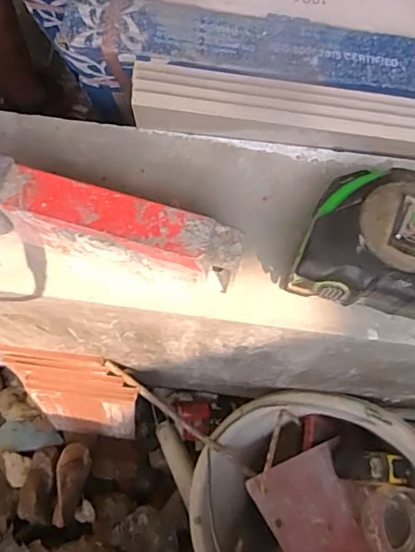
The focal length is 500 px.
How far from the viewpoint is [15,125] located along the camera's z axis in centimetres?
32.1

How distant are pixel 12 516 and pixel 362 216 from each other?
2.003ft

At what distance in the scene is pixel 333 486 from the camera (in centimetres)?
63.4

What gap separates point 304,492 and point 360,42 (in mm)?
503

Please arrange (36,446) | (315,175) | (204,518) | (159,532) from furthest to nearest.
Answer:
(36,446)
(159,532)
(204,518)
(315,175)

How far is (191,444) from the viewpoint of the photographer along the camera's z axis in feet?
2.458

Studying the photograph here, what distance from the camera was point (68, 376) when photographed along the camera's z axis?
1.736 feet

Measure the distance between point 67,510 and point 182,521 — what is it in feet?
0.478

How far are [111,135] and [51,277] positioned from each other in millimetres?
100

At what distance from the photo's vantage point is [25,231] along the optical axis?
27.7cm

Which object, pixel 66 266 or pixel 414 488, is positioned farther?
pixel 414 488

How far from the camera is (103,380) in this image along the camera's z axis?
0.536m

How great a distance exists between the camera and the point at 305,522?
22.86 inches

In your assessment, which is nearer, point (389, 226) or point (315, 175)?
point (389, 226)

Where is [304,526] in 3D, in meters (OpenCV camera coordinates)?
(0.104, 0.268, 0.578)

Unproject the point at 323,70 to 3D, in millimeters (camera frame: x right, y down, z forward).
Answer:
(68, -121, 282)

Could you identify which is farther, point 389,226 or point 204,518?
point 204,518

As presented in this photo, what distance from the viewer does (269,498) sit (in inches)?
22.79

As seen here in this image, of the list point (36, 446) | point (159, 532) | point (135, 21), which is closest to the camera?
point (135, 21)

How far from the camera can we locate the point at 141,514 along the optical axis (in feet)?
2.119

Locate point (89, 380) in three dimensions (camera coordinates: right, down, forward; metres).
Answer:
(-0.121, 0.105, 0.533)

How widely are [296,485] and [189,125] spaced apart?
46.0 centimetres

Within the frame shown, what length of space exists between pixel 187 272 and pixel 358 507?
0.496 metres
